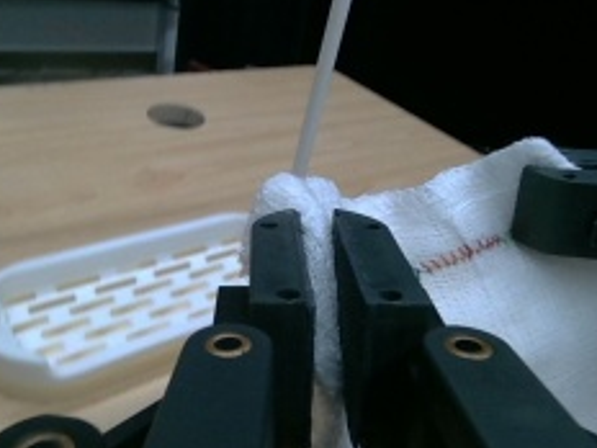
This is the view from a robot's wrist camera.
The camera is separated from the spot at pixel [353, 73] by 152.7 cm.
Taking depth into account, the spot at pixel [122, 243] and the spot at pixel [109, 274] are 1.7 cm apart.
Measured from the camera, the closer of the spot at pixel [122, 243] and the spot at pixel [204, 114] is the spot at pixel [122, 243].
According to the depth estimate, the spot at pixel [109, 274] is 27.6 cm from the camera.
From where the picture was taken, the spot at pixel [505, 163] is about 15.7 cm away.
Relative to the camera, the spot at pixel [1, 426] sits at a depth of 21.0 cm.
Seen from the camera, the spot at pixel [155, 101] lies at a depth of 49.2 cm.
